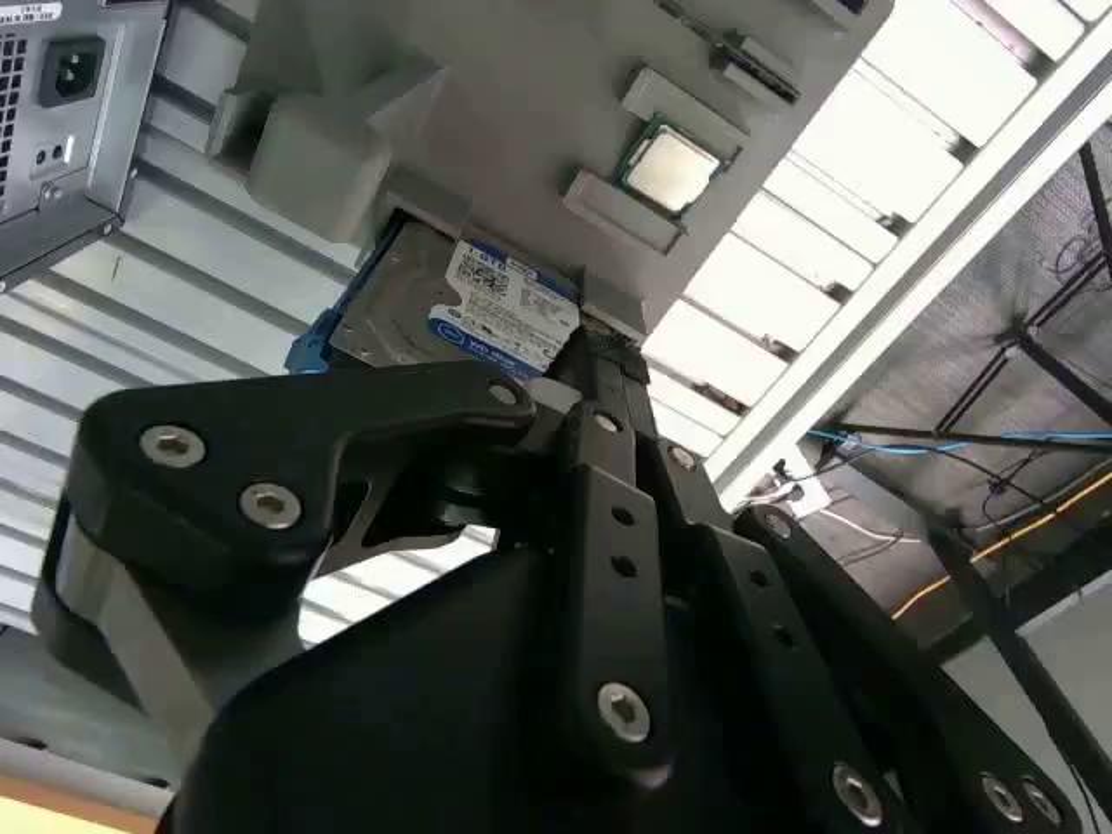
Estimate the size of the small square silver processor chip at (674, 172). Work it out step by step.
Physical span ≈ 3.4 cm
Opposite edges: (636, 149), (702, 190)
Span in the image = √((702 − 636)² + (190 − 149)²) = 78 px
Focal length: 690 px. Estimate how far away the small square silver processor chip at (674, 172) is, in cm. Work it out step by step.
Distance = focal length × physical span / span in the image = 690 × 3.4 / 78 = 30.1 cm
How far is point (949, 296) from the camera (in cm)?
121.9
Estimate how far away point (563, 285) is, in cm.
31.8
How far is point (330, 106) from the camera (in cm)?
18.0
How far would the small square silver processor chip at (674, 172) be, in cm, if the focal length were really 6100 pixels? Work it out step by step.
Distance = focal length × physical span / span in the image = 6100 × 3.4 / 78 = 265.9 cm
